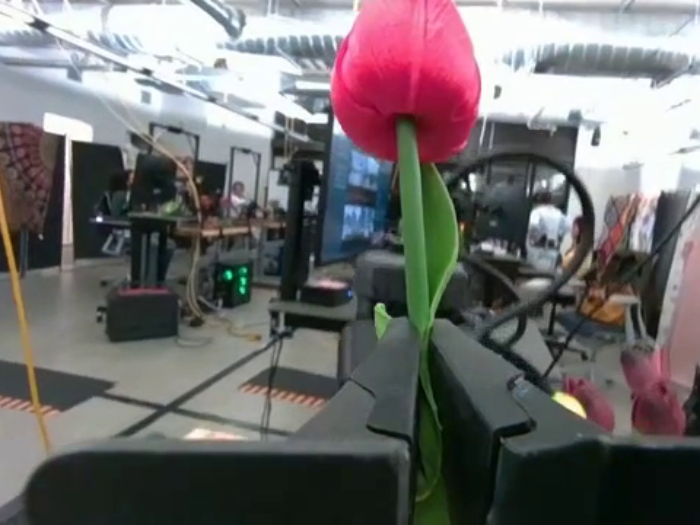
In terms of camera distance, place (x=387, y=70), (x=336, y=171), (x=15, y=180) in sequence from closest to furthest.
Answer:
1. (x=387, y=70)
2. (x=336, y=171)
3. (x=15, y=180)

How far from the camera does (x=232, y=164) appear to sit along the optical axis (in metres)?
5.628

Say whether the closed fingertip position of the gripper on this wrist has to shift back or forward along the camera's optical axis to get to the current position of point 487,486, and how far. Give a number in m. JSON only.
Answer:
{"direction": "back", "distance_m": 0.044}

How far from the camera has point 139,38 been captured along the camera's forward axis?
15.902 feet

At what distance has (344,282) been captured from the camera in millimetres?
1416

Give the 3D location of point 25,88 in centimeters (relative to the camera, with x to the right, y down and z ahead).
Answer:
(-357.0, -192.4, 542.5)

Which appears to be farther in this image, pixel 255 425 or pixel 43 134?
pixel 43 134

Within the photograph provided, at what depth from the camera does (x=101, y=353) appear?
3597 mm

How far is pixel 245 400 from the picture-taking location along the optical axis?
9.921 feet

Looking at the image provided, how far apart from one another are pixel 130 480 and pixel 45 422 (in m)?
3.098

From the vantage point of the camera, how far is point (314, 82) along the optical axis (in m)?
5.516

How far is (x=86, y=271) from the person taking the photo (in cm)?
599.0

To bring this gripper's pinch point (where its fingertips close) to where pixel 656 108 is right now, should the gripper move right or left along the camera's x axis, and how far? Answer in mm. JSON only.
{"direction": "right", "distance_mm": 3061}

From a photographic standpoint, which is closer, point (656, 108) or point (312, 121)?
point (656, 108)

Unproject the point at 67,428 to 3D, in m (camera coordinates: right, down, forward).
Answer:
(-1.466, 0.864, 2.533)

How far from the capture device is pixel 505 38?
4.133 metres

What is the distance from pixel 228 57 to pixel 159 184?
1.887 m

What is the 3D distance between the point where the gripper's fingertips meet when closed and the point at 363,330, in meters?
0.135

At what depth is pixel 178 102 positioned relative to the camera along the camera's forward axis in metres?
5.668

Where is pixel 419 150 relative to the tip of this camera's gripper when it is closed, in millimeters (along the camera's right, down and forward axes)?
(0, -47, 4)

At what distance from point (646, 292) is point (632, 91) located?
2224 mm

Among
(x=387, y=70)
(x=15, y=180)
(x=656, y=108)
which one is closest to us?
(x=387, y=70)

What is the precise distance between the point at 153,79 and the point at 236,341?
10.714 feet

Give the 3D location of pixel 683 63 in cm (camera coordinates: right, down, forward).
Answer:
(285.3, -170.6, 384.0)

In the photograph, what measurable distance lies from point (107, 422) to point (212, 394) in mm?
624

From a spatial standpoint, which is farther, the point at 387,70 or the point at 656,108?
the point at 656,108

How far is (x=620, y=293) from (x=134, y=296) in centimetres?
382.0
